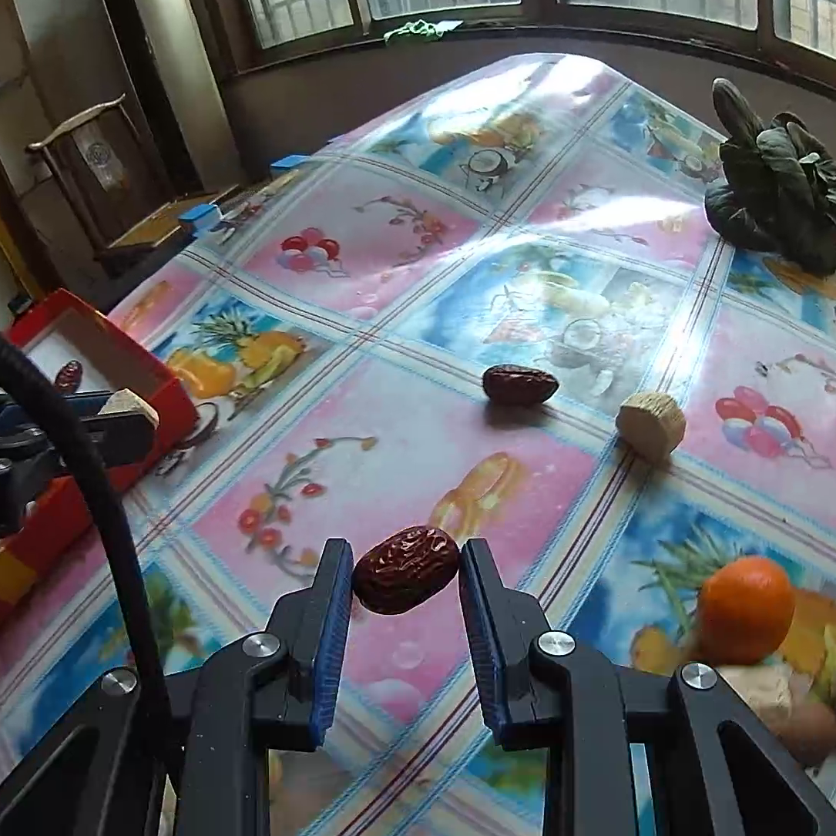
After turning this image 90 degrees to the right, is the orange at pixel [747, 602] in the bottom or top half? Answer: Bottom.
Supposing the image were spun a quarter turn four times, would the dark red date at pixel [413, 563] lie to the right or left of the orange at pixel [747, 602]? Answer: Left.
